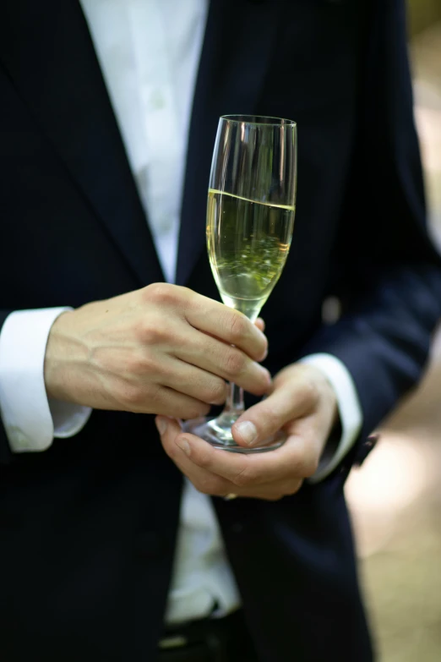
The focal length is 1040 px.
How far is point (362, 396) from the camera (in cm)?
81.3
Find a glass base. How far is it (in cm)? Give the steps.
Pixel: (225, 434)
Edge pixels: (183, 424), (280, 446)
Span in the image = sqrt((280 - 183)^2 + (446 - 424)^2) = 99 px
Actual span ≈ 6.7 cm
Depth = focal length * actual span / span in the image = 1040 * 6.7 / 99 = 70.4 cm
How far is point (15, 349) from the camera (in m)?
0.706
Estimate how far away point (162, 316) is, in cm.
64.4
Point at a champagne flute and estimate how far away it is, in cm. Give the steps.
Pixel: (248, 234)
Edge pixels: (228, 450), (258, 117)
Span in the image = sqrt((258 - 228)^2 + (450 - 117)^2) = 334 px
Actual span ≈ 20.7 cm
Depth = focal length * actual span / span in the image = 1040 * 20.7 / 334 = 64.5 cm
